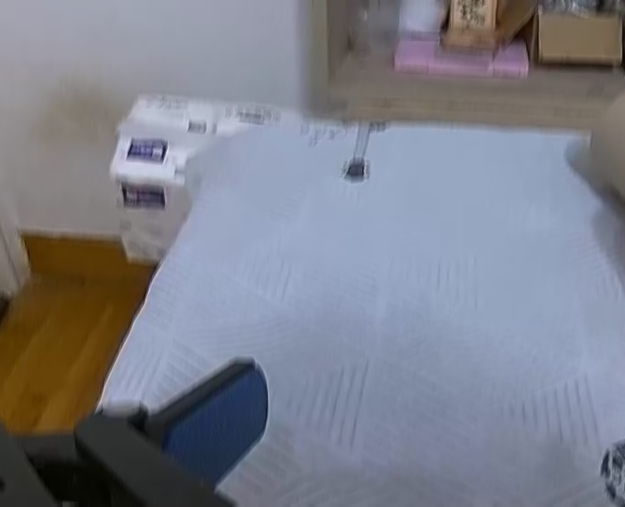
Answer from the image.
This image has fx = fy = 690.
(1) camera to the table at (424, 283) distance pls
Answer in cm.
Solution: Around 35.9 cm
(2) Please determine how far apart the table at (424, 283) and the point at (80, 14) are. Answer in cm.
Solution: Around 107.8 cm
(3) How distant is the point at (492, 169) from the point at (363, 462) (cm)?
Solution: Around 26.0 cm
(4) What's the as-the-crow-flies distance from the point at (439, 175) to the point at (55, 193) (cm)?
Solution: Around 119.8 cm
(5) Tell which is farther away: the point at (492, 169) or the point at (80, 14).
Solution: The point at (80, 14)
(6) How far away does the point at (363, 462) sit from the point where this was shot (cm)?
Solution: Around 26.6 cm
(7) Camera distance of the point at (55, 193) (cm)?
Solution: Around 144.6 cm
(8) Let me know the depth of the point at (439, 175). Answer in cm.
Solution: Around 45.0 cm
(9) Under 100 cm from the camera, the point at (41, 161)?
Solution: No
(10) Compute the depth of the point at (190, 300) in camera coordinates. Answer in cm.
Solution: Around 36.0 cm
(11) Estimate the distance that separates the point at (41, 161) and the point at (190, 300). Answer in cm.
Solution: Around 119.0 cm
